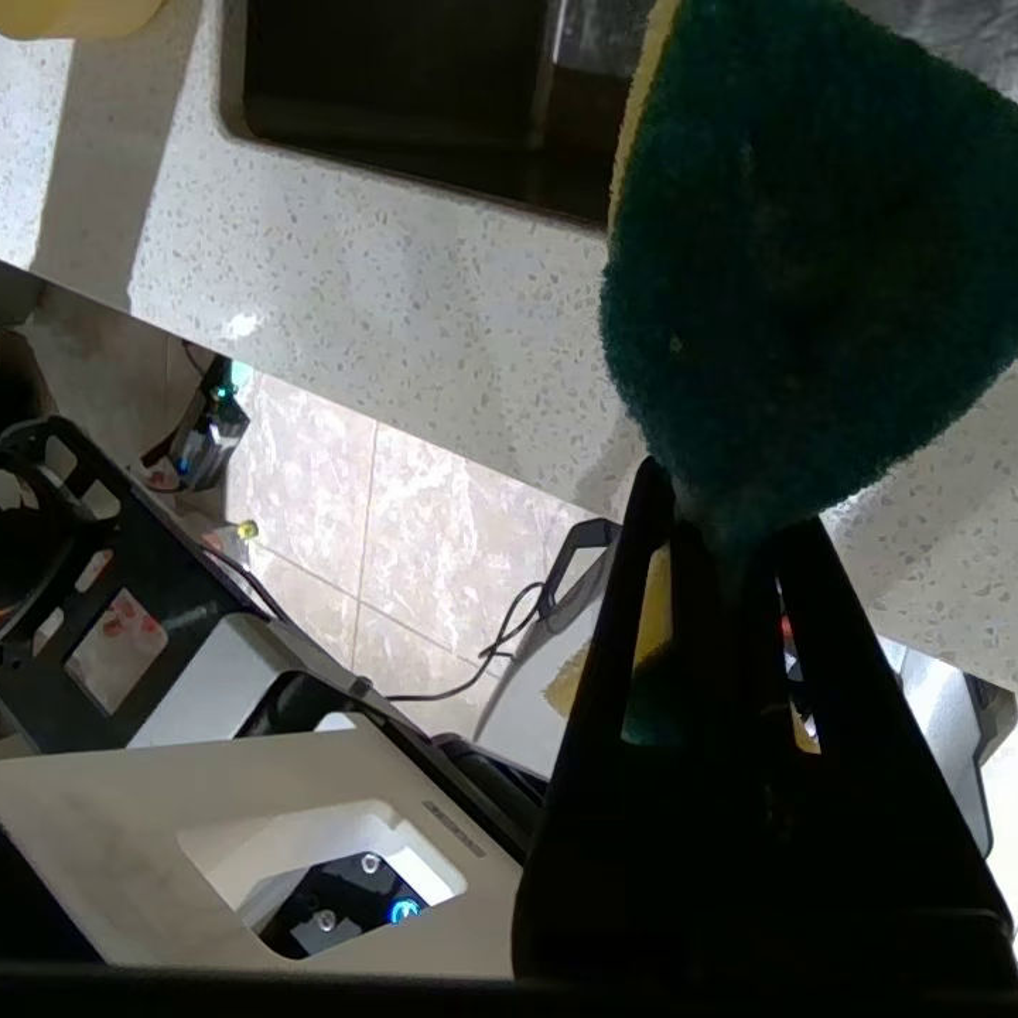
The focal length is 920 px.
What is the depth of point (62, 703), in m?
0.542
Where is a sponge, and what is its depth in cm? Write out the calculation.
Location: (867, 228)
Opposite edges: (667, 469), (933, 56)
Apparent size = sqrt((933 - 667)^2 + (469 - 56)^2) = 491 px
Actual size ≈ 4.9 cm
Distance from the camera = focal length * actual size / apparent size = 920 * 4.9 / 491 = 9.2 cm
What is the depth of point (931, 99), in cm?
9.0
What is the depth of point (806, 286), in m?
0.095
